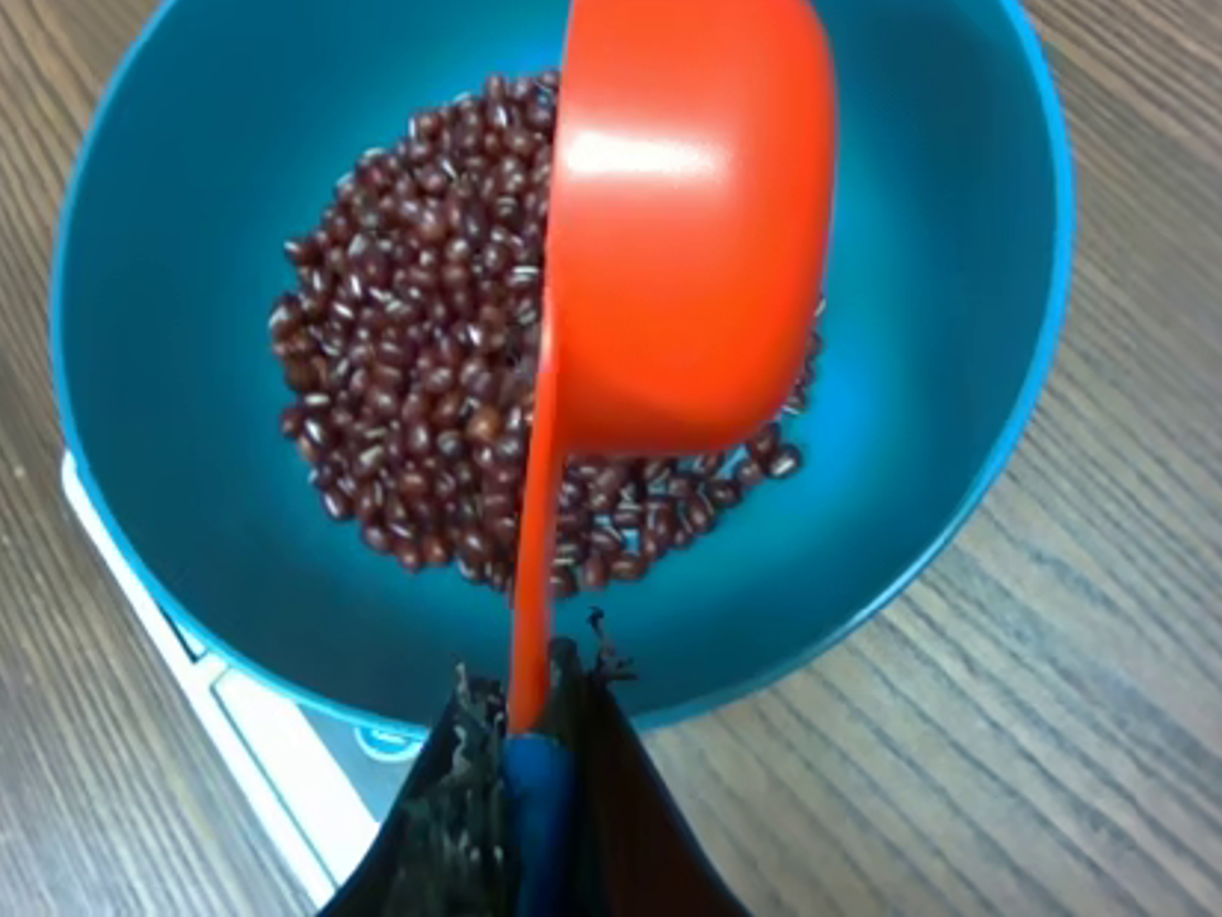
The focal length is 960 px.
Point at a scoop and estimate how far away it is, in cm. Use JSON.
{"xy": [696, 113], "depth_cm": 9.5}
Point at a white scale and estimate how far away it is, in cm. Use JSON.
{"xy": [321, 770], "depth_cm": 22.1}
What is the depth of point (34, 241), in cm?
30.2
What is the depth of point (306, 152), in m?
0.218
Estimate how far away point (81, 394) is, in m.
0.162
